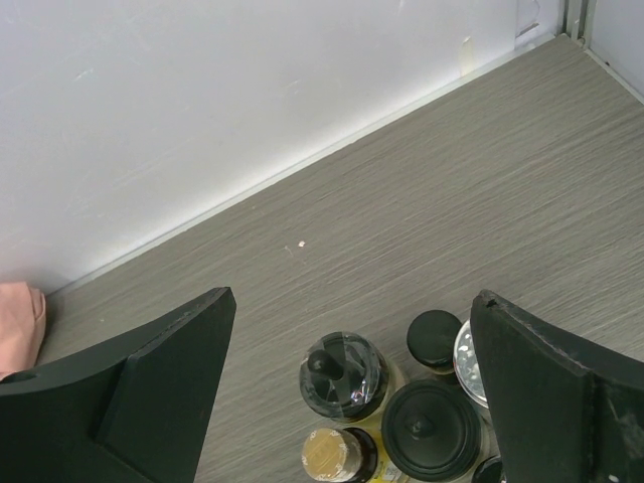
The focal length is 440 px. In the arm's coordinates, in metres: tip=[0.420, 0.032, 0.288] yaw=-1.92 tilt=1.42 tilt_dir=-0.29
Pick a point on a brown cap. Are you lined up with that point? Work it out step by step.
Brown cap: at (331, 445)
Spot straight below the gripper: (436, 395)
Offset right in the picture: about -0.056 m
Offset up in the picture: about -0.031 m
Picture right, in the arm's axes = (cos(yaw), sin(yaw)) = (cos(-1.92), sin(-1.92)) = (-0.342, -0.940)
Picture up, in the arm's axes = (-sin(yaw), cos(yaw)) = (0.940, -0.342)
Move = offset right * picture right + offset up * picture up = -0.056 * (-0.342, -0.940) + (-0.031) * (0.940, -0.342) = (-0.010, 0.063) m
Target = tip + move = (0.420, 0.032) + (-0.010, 0.063) = (0.410, 0.095) m
Distance to move = sqrt((-0.010)^2 + 0.063^2) = 0.064 m
Lined up (within 0.02 m)? 0.064 >= 0.02, so no
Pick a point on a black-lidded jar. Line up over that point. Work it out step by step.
Black-lidded jar: at (435, 433)
Spot straight below the gripper: (436, 395)
Offset right in the picture: about -0.003 m
Offset up in the picture: about -0.022 m
Picture right, in the arm's axes = (cos(yaw), sin(yaw)) = (cos(-1.92), sin(-1.92)) = (-0.342, -0.940)
Picture up, in the arm's axes = (-sin(yaw), cos(yaw)) = (0.940, -0.342)
Move = offset right * picture right + offset up * picture up = -0.003 * (-0.342, -0.940) + (-0.022) * (0.940, -0.342) = (-0.020, 0.010) m
Target = tip + move = (0.420, 0.032) + (-0.020, 0.010) = (0.400, 0.042) m
Distance to move = sqrt((-0.020)^2 + 0.010^2) = 0.022 m
Already lined up (within 0.02 m)? 0.022 >= 0.02, so no
